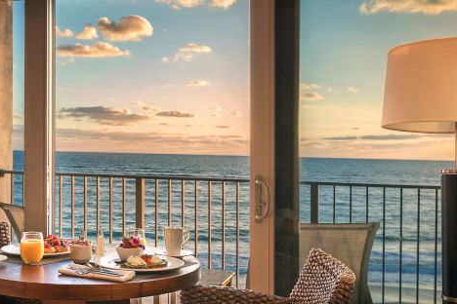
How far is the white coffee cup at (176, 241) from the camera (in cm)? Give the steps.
Edges: (176, 226), (176, 256)
Physical span: about 12.6 cm
Span in the image = 256 - 226 = 30 px
Focal length: about 590 px
Distance = focal length * physical span / span in the image = 590 * 12.6 / 30 = 247.8 cm
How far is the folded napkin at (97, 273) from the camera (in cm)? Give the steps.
Edges: (59, 268), (134, 277)
Physical span: about 25.6 cm
Span in the image = sqrt((134 - 59)^2 + (277 - 268)^2) = 76 px
Distance = focal length * physical span / span in the image = 590 * 25.6 / 76 = 198.7 cm
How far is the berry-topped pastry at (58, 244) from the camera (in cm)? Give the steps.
Edges: (44, 245), (69, 245)
Physical span: about 10.7 cm
Span in the image = 69 - 44 = 25 px
Distance = focal length * physical span / span in the image = 590 * 10.7 / 25 = 252.5 cm
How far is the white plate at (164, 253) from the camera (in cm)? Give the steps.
Edges: (154, 252), (194, 253)
Physical span: about 16.5 cm
Span in the image = sqrt((194 - 154)^2 + (253 - 252)^2) = 40 px
Distance = focal length * physical span / span in the image = 590 * 16.5 / 40 = 243.4 cm
